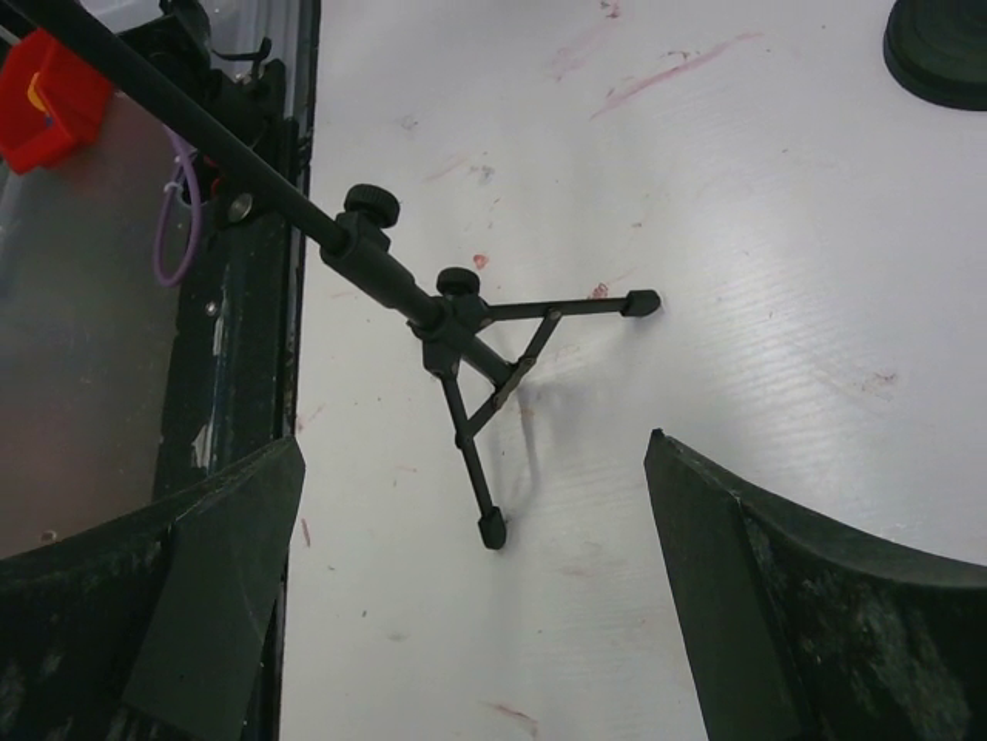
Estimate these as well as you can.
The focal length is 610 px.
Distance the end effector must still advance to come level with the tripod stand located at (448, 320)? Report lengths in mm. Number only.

115

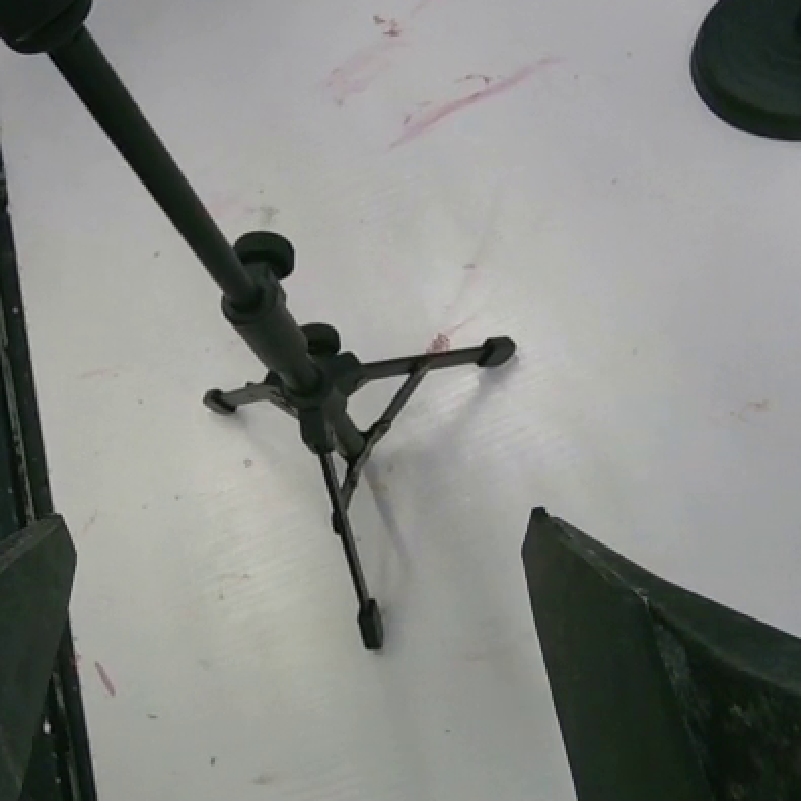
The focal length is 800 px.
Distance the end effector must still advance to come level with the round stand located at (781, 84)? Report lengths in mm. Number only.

311

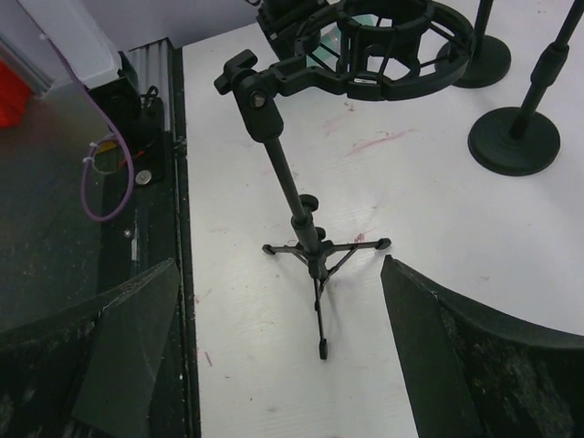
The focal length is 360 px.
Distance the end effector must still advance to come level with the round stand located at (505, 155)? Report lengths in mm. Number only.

281

